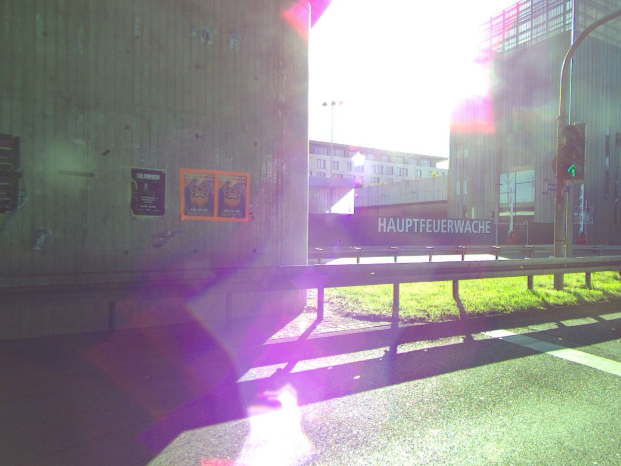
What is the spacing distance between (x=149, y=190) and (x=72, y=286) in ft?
5.08

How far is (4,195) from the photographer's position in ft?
16.0

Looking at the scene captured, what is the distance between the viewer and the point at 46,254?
5.13m

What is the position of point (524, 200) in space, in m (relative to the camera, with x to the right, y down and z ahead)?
(27.49, -3.98, 52.52)

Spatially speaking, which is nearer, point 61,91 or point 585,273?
point 61,91

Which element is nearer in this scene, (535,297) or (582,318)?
(582,318)

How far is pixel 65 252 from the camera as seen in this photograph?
5.18m

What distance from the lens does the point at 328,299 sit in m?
7.17

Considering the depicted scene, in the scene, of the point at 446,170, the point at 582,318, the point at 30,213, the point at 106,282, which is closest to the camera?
the point at 106,282

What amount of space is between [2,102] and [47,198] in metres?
1.07

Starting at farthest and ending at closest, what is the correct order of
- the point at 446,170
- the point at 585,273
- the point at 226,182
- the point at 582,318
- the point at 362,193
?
the point at 362,193 → the point at 446,170 → the point at 585,273 → the point at 582,318 → the point at 226,182

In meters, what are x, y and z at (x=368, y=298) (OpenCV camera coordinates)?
(0.95, 1.02, 6.78)

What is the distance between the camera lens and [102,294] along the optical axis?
179 inches

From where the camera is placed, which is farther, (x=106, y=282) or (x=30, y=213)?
(x=30, y=213)

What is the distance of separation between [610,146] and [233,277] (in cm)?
5407

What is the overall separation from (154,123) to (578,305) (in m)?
7.56

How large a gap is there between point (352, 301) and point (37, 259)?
4.20m

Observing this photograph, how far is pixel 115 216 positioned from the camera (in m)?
5.42

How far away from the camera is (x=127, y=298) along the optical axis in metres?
5.48

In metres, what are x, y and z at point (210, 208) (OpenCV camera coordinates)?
(-1.36, -0.32, 5.92)

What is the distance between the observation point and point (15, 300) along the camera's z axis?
13.9 feet

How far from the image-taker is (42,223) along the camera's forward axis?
5.07m

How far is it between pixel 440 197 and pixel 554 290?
187 ft
